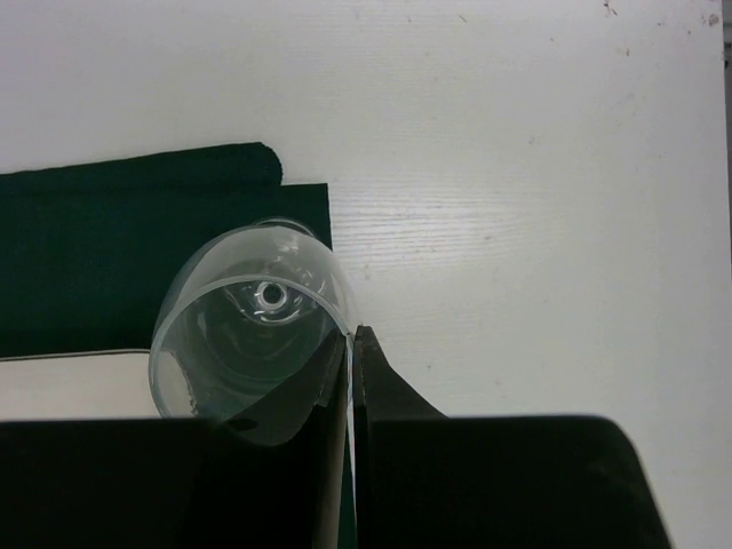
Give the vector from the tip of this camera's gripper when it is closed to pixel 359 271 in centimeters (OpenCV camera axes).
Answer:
(-0.2, -2.4, 22.0)

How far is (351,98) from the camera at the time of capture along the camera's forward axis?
0.37 metres

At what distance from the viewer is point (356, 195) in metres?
0.37

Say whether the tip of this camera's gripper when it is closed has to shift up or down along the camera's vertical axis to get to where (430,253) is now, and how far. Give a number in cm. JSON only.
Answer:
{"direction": "up", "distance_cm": 4.0}

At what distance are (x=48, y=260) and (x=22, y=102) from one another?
12.1 centimetres

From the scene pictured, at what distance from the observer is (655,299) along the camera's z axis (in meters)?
0.41

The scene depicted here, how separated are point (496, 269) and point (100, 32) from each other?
36.7cm

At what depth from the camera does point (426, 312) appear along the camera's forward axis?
0.38 metres

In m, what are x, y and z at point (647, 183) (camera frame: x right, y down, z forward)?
(0.254, -0.086, 0.406)

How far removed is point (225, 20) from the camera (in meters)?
0.35

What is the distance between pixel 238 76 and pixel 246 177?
8.3cm

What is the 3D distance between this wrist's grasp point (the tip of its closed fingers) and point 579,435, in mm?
118

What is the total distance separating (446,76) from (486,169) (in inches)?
3.38

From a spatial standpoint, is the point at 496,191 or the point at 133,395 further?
the point at 496,191

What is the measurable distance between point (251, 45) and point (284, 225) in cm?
14.8

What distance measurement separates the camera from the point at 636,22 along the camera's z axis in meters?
0.40

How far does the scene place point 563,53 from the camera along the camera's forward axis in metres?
0.39

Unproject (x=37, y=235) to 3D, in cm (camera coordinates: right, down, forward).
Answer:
(-24.5, -3.2, 33.1)

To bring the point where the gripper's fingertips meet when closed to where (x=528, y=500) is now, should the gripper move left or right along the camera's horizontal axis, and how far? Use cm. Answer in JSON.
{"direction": "right", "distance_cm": 1.6}

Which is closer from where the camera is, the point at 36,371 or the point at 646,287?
the point at 36,371

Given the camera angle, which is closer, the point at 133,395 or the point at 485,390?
the point at 133,395

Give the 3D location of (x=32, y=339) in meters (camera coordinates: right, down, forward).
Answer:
(-0.248, 0.045, 0.330)

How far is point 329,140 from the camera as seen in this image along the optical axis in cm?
36.7

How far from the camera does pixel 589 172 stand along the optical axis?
398mm

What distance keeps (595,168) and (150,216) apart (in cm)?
37.5
